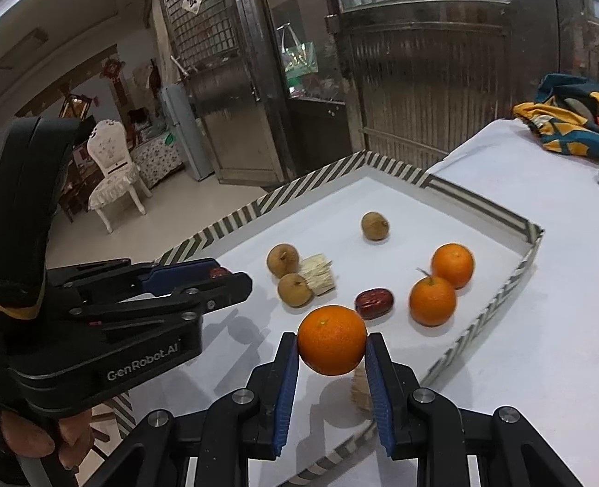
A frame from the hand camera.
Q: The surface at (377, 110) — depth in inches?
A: 38.6
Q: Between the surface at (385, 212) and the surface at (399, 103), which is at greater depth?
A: surface at (399, 103)
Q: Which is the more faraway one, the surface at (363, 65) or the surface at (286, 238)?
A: surface at (363, 65)
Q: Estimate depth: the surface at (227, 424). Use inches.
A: 2.5
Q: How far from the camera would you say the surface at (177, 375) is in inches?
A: 7.4
